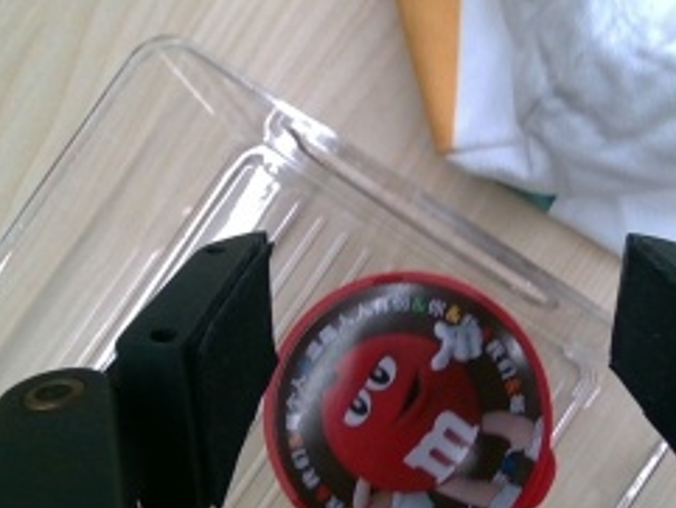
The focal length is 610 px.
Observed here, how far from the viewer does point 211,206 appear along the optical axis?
0.233m

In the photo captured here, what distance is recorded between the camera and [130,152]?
0.793 feet

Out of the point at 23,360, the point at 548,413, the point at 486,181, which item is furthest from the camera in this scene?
the point at 23,360

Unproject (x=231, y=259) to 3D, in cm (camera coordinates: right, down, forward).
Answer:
(-1.6, 0.1, 9.5)

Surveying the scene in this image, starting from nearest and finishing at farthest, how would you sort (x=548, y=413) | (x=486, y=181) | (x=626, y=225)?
(x=548, y=413), (x=626, y=225), (x=486, y=181)

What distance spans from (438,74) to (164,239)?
0.391 feet

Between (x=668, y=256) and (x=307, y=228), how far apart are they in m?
0.152

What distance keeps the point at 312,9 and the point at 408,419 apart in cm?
16.9

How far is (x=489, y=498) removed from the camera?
126 mm

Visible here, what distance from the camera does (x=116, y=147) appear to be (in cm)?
24.3

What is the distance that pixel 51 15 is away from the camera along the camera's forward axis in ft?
0.838

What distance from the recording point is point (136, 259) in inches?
9.27

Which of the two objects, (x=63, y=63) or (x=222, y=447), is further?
(x=63, y=63)

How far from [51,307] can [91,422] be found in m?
0.188

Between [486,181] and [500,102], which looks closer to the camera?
[500,102]

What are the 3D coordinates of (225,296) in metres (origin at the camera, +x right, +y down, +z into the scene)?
(-0.015, 0.006, 0.088)

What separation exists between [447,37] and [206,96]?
10.3 centimetres

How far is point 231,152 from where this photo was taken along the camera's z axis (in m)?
0.235

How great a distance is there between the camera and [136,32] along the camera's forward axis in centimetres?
24.8

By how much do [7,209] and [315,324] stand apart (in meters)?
0.166

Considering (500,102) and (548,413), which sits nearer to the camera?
(548,413)

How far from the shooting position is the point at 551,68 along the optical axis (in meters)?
0.137

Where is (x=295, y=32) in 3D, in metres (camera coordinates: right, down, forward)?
(-0.015, -0.084, 0.237)
